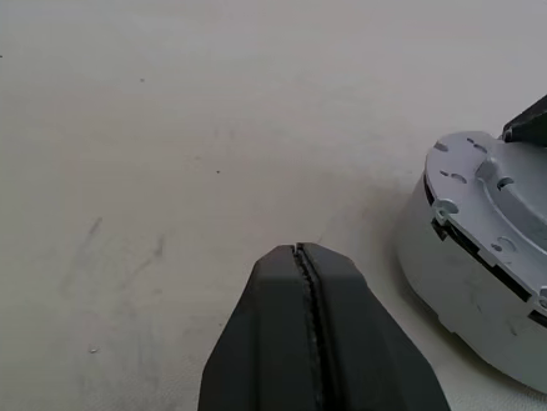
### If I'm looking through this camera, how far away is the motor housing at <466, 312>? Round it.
14 centimetres.

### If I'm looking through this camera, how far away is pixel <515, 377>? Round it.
15 centimetres.

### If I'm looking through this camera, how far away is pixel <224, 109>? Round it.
23 centimetres.

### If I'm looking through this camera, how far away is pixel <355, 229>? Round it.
19 centimetres.

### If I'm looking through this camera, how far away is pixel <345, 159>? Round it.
23 centimetres.

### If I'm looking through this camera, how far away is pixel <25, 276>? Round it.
13 centimetres.

